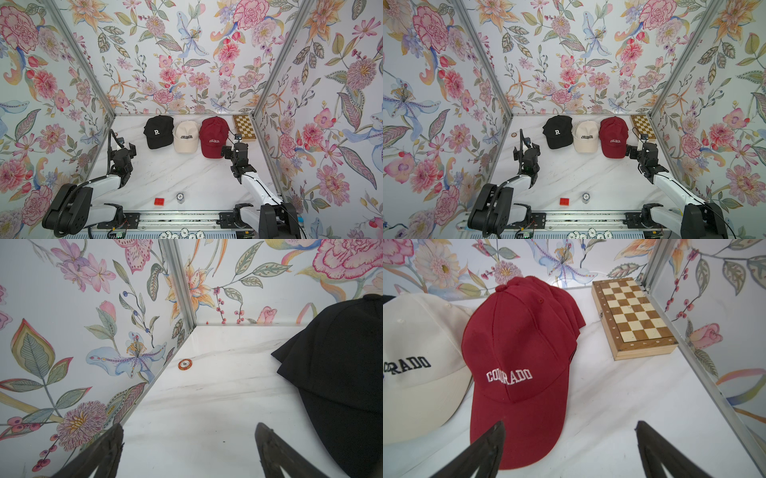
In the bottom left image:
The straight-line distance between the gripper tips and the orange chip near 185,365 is 27.0 cm.
